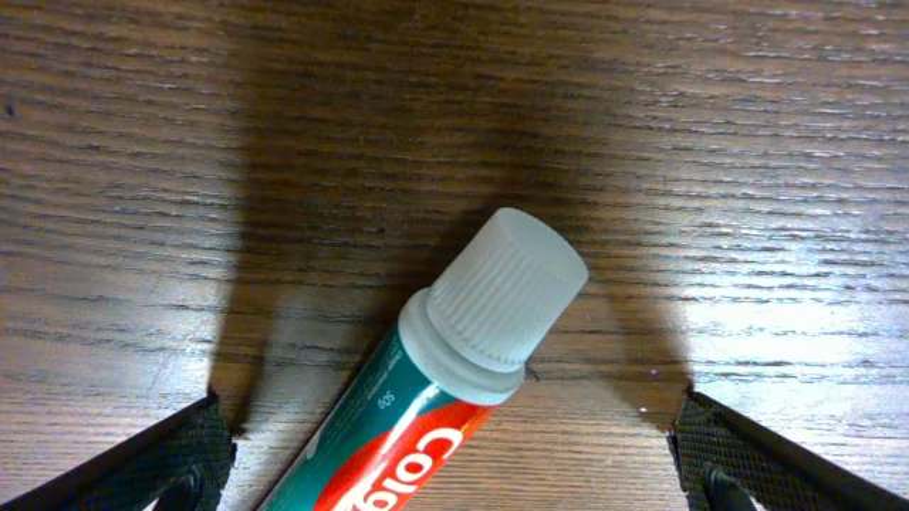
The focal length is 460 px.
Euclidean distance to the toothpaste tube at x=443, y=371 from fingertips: 0.034 metres
